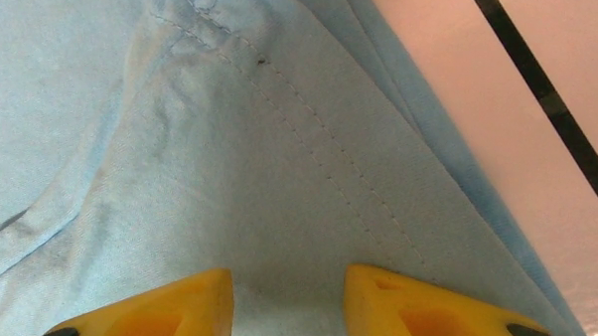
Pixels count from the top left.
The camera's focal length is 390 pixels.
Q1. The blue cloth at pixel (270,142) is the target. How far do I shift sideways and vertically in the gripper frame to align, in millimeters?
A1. left 4 and up 28

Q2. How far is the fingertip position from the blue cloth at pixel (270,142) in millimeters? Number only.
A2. 35

